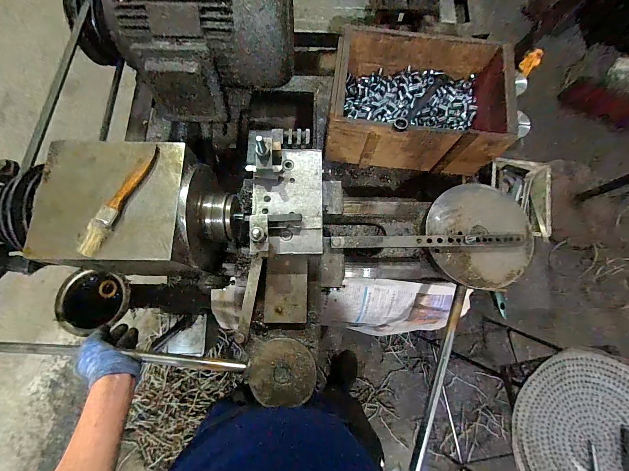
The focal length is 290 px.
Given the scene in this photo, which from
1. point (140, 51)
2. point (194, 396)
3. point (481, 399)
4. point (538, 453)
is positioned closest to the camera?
point (140, 51)

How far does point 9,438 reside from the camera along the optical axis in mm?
1135

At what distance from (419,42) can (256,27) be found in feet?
1.14

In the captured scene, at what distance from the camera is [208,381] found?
3.670ft

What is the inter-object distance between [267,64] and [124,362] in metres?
0.54

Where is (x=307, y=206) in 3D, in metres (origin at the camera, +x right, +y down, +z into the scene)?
(-0.011, -0.046, 0.458)

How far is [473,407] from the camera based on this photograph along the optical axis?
1221 mm

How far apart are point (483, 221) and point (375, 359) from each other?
36.87 inches

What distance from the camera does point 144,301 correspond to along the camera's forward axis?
0.61m

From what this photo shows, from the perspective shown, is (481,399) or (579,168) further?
(579,168)

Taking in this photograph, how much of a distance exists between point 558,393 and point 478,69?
744 millimetres

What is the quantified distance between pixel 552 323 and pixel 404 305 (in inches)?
46.33

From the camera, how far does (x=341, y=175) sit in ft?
2.23

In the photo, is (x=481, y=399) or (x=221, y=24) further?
(x=481, y=399)

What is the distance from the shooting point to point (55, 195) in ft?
1.14

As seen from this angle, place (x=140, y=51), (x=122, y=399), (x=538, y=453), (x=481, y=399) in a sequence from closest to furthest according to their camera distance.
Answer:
(x=122, y=399)
(x=140, y=51)
(x=538, y=453)
(x=481, y=399)

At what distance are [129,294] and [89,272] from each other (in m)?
0.10

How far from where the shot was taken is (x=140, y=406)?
114.3 cm

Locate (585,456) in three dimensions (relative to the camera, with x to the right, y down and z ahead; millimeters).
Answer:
(579, 472, 611)

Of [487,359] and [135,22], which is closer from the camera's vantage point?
[135,22]

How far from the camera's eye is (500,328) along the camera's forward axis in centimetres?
129.5

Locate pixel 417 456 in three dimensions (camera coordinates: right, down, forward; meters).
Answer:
(0.161, 0.346, 0.448)

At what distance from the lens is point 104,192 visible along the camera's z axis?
1.144 ft
